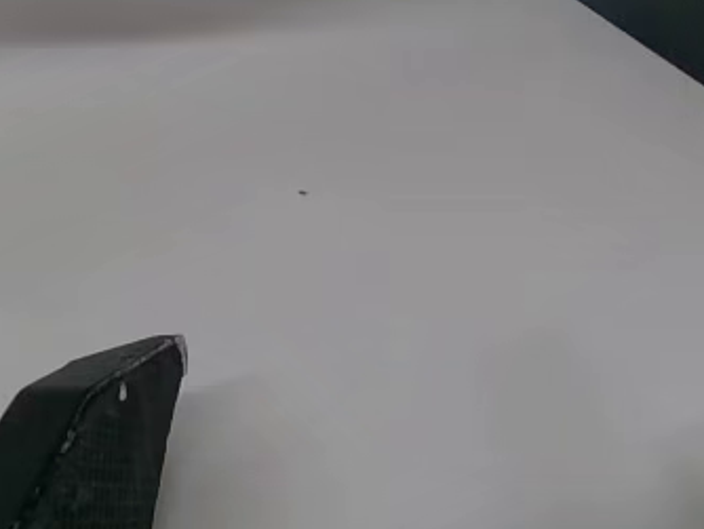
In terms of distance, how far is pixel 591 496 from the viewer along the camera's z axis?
114 mm

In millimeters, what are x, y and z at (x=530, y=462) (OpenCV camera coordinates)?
(26, 28, 117)

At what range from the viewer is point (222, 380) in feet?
0.393

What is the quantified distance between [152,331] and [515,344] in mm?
58

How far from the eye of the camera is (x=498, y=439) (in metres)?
0.120

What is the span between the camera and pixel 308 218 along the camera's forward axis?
16.0cm

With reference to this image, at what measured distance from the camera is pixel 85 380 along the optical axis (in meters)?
0.079

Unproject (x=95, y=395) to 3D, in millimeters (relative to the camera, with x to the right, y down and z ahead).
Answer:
(-23, 12, 77)

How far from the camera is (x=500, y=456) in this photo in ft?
0.387

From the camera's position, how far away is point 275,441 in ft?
0.371

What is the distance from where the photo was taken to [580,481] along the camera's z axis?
0.116 meters

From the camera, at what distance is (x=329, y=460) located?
11.2 centimetres

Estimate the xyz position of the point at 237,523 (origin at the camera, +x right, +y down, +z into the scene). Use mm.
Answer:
(-14, 32, 102)
